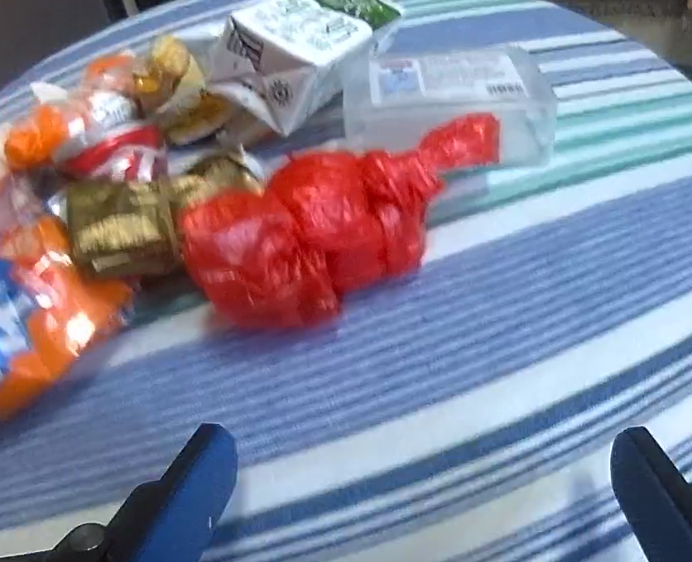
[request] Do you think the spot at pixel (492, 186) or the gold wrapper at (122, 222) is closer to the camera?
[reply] gold wrapper at (122, 222)
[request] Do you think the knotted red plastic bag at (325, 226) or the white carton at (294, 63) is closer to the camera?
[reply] knotted red plastic bag
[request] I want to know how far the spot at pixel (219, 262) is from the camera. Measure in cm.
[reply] 15.1
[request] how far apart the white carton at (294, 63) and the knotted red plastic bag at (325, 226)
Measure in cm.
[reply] 8.3
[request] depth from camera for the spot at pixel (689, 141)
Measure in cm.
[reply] 20.6
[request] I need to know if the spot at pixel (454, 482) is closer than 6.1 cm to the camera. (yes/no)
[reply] No.
